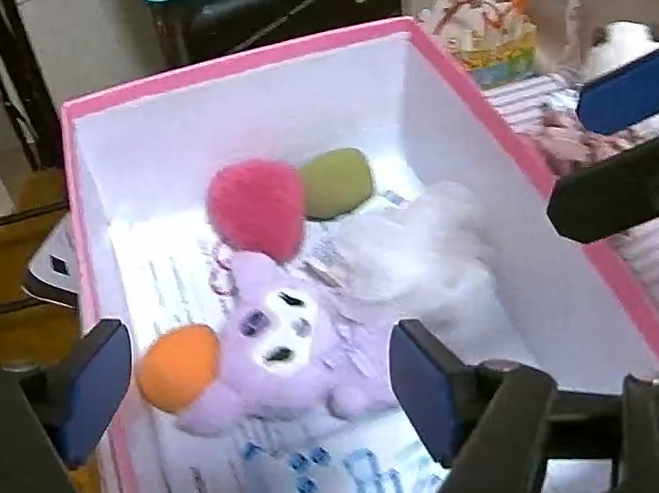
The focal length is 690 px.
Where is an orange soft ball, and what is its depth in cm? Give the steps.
Location: (178, 365)
Endpoints: (153, 342), (206, 388)
Apparent span = sqrt((206 - 153)^2 + (388 - 342)^2) = 70 px
Real span: about 3.5 cm
Depth = focal length * real span / apparent span = 690 * 3.5 / 70 = 34.5 cm
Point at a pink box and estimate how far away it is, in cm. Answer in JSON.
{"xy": [238, 66], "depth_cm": 37.2}
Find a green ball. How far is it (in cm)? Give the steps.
Location: (335, 184)
Endpoints: (304, 192), (372, 175)
Apparent span = sqrt((372 - 304)^2 + (192 - 175)^2) = 70 px
Real span: about 4.1 cm
Depth = focal length * real span / apparent span = 690 * 4.1 / 70 = 40.4 cm
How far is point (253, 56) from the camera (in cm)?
37.1
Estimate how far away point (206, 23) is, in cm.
89.6
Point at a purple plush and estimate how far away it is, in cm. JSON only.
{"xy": [292, 356], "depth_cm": 31.5}
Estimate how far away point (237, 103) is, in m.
0.387
